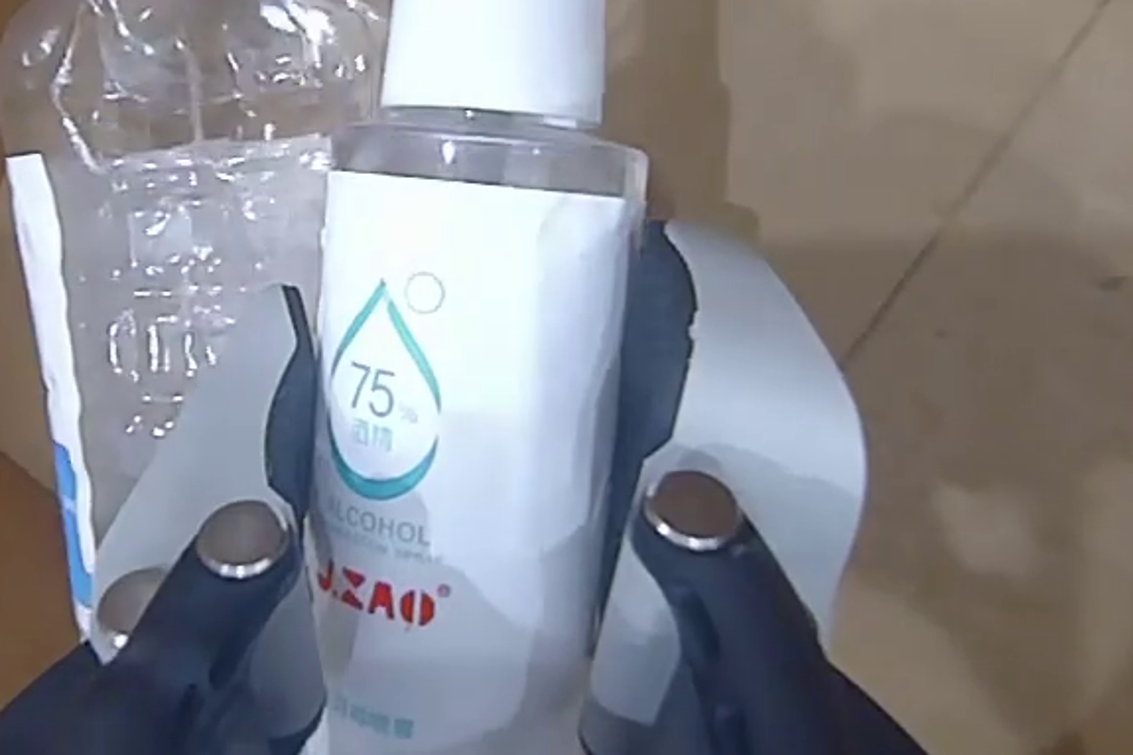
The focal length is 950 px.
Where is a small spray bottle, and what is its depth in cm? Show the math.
Position in the image: (481, 217)
Endpoints: (322, 297), (620, 329)
Size in the image = sqrt((620 - 322)**2 + (329 - 297)**2) = 300 px
Actual size ~ 3.4 cm
Depth = focal length * actual size / size in the image = 950 * 3.4 / 300 = 10.8 cm
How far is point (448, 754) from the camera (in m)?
0.11
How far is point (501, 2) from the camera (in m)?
0.10
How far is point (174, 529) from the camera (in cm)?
9.2
